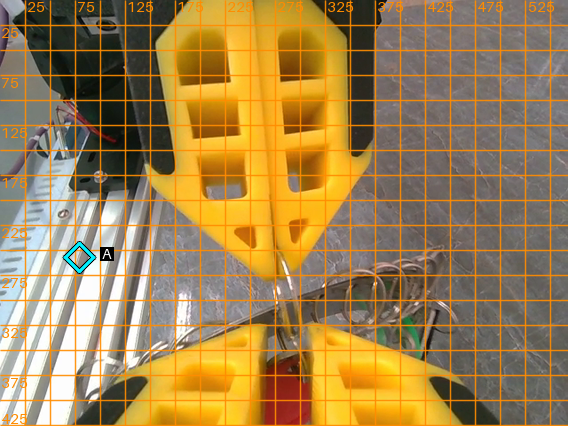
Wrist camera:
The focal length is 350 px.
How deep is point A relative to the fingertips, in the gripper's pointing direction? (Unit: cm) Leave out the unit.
19.0

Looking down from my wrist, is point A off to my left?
Yes

